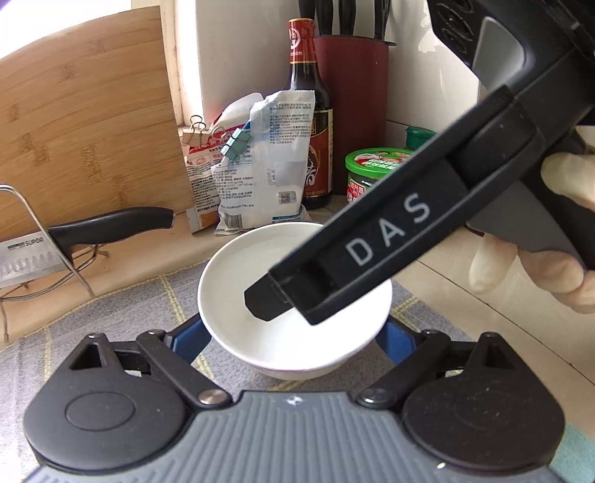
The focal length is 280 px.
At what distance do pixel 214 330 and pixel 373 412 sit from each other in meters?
0.087

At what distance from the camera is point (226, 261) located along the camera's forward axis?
169 millimetres

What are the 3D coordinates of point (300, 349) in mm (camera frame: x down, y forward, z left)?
(57, 152, -3)

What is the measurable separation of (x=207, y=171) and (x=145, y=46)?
170 millimetres

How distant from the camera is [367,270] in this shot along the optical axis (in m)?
0.054

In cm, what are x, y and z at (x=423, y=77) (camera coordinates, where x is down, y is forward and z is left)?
(-23.6, 29.6, -17.7)

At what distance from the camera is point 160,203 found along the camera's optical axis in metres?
0.251

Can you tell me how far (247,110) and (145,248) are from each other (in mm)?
207

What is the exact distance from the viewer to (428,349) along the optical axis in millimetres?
81

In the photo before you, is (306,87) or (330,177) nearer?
(306,87)

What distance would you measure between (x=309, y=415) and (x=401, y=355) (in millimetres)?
72

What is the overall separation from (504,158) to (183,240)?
31.7 centimetres

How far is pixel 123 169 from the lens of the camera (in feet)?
0.731

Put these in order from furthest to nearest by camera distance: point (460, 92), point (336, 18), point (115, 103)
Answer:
point (336, 18) → point (460, 92) → point (115, 103)

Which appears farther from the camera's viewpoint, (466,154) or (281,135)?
(281,135)

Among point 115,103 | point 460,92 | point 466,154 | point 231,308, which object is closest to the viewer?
point 466,154

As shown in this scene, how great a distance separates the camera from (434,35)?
24.9cm

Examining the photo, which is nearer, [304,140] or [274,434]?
[274,434]

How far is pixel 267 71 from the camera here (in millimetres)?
330

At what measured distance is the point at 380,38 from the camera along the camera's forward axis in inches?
11.05

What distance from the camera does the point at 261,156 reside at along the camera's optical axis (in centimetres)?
28.3

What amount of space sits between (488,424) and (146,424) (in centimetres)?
7.5

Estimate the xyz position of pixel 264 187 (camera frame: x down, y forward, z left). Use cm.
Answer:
(-6.7, 29.2, 3.2)
